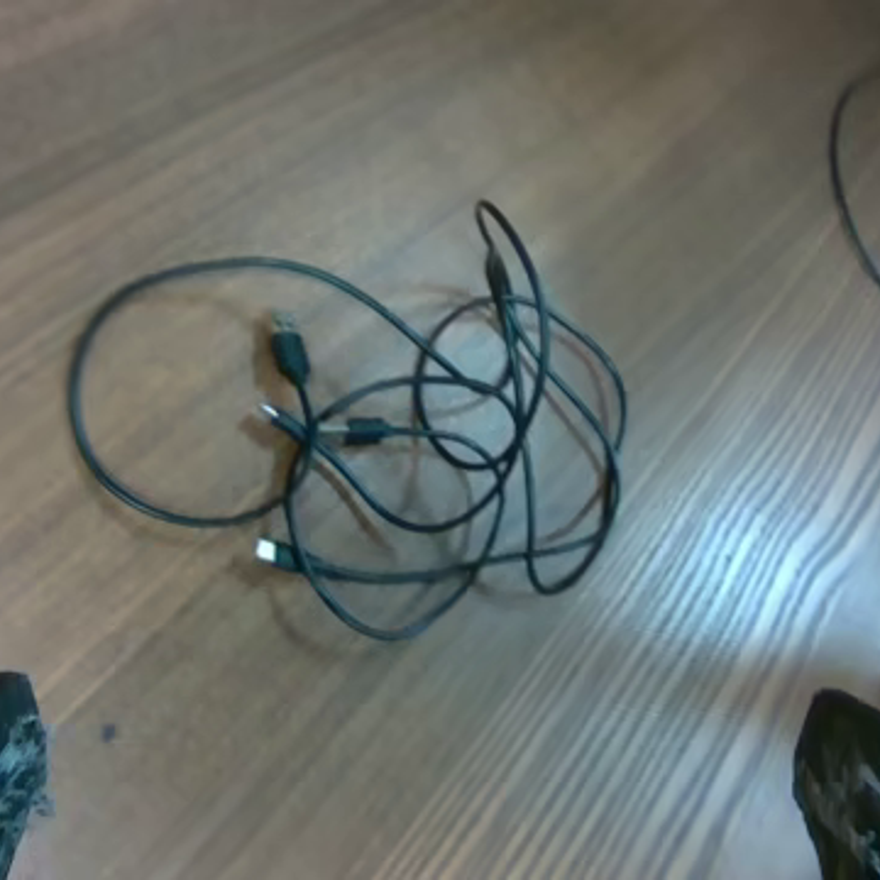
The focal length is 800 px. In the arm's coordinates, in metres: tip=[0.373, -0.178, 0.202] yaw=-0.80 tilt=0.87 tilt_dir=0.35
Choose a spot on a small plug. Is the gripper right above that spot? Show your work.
Small plug: at (289, 353)
Spot straight below the gripper: (159, 706)
Error right in the image: about 0.035 m
Error up in the image: about 0.141 m
Image right, in the arm's axes = (cos(yaw), sin(yaw)) = (cos(-0.80), sin(-0.80)) = (0.697, -0.717)
Image up, in the arm's axes = (-sin(yaw), cos(yaw)) = (0.717, 0.697)
Move = error right * image right + error up * image up = 0.035 * (0.697, -0.717) + 0.141 * (0.717, 0.697) = (0.125, 0.073) m
New position = tip + move = (0.373, -0.178) + (0.125, 0.073) = (0.498, -0.105) m
Length of the move = sqrt(0.125^2 + 0.073^2) = 0.145 m
Lined up (within 0.02 m)? 0.145 >= 0.02, so no
